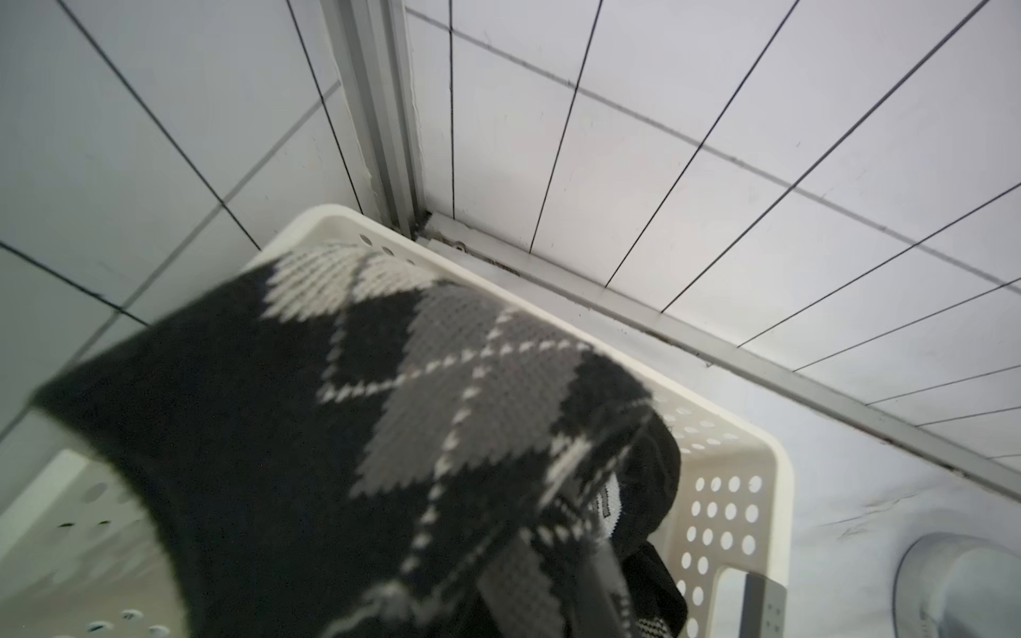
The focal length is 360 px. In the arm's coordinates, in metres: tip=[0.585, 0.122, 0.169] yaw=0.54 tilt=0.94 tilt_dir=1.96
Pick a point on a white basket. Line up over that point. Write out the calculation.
White basket: at (725, 526)
Going straight down, the gripper lands at: (480, 514)
Error right in the picture ≈ 0.132 m
Error up in the picture ≈ -0.005 m
Picture right, in the arm's axes = (cos(yaw), sin(yaw)) = (cos(0.54), sin(0.54)) = (0.858, 0.514)
Picture up, in the arm's axes = (-sin(yaw), cos(yaw)) = (-0.514, 0.858)
Move = error right × picture right + error up × picture up = 0.132 × (0.858, 0.514) + (-0.005) × (-0.514, 0.858) = (0.116, 0.064) m
New position = tip + move = (0.585, 0.122) + (0.116, 0.064) = (0.701, 0.186) m
Length of the move = √(0.116² + 0.064²) = 0.132 m
Lined up already (within 0.02 m)? 0.132 ≥ 0.02, so no
